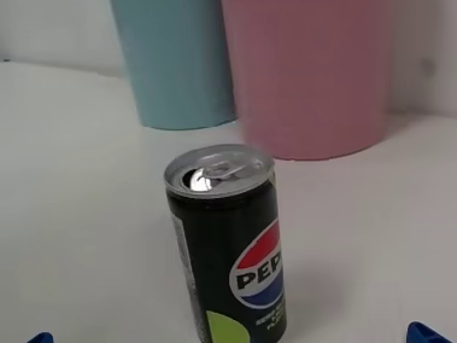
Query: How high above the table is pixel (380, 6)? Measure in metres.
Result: 0.125 meters
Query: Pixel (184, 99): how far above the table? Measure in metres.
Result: 0.036 meters
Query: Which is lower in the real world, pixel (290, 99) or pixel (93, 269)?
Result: pixel (93, 269)
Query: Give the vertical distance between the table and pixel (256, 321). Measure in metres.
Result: 0.026 meters
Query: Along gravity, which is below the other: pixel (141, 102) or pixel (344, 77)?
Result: pixel (141, 102)
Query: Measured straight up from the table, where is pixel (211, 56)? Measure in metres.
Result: 0.078 meters
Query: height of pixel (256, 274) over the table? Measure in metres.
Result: 0.055 meters
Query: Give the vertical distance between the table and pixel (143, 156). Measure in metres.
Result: 0.000 meters
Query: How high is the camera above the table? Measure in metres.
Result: 0.201 meters
